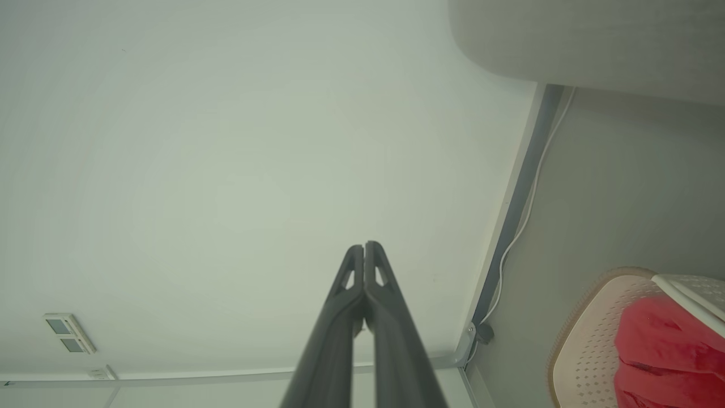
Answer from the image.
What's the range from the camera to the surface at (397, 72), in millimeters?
586 millimeters
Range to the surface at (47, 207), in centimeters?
62.5 centimeters
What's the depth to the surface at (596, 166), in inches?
21.2 inches
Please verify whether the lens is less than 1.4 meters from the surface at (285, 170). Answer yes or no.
yes
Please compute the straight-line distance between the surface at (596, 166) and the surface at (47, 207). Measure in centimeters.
120.9 centimeters
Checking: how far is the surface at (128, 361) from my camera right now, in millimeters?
871 millimeters
